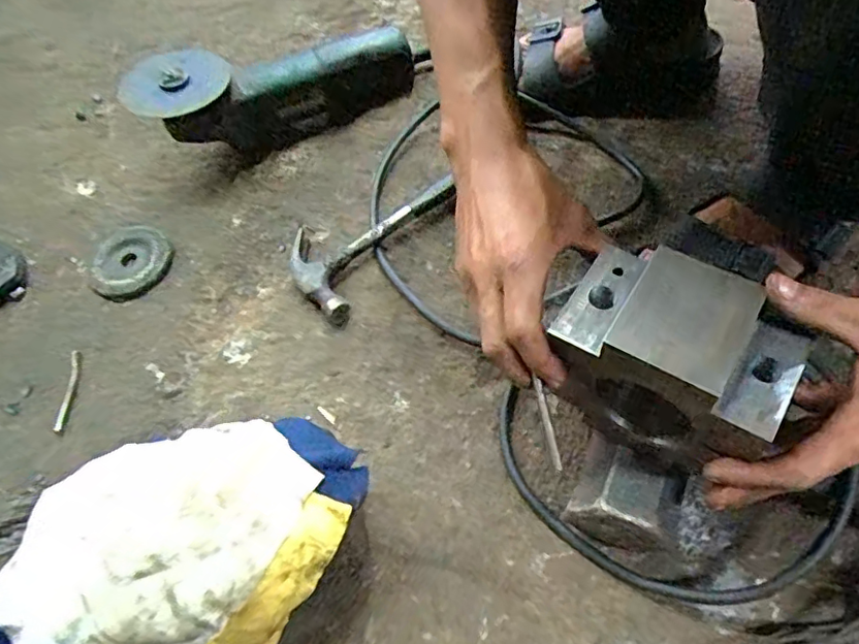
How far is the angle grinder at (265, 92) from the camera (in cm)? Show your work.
Edge pixels: (119, 101), (414, 68)
Real span ≈ 32.7 cm
Span in pixels = √((414 - 119)² + (101 - 68)²) = 297 px
Focal length ≈ 590 px
Distance = focal length · real span / span in pixels = 590 · 32.7 / 297 = 65.0 cm
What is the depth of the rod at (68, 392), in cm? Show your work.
Edge pixels: (79, 351), (58, 435)
Real span ≈ 7.6 cm
Span in pixels = √((79 - 58)² + (435 - 351)²) = 87 px
Distance = focal length · real span / span in pixels = 590 · 7.6 / 87 = 51.5 cm
